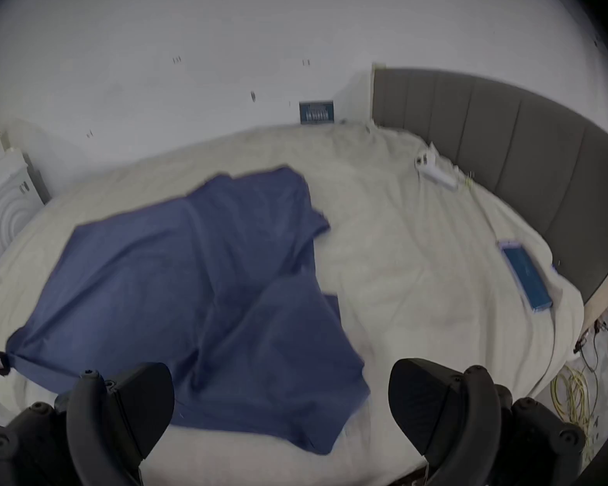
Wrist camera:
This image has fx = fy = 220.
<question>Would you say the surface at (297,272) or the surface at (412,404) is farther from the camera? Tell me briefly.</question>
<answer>The surface at (297,272), by depth.</answer>
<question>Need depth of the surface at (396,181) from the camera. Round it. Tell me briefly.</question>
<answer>Roughly 45 cm from the viewpoint.</answer>
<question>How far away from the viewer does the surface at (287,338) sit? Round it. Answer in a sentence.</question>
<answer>It's 20 cm away.</answer>
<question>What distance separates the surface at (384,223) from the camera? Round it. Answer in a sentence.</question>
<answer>I'd say 35 cm.</answer>
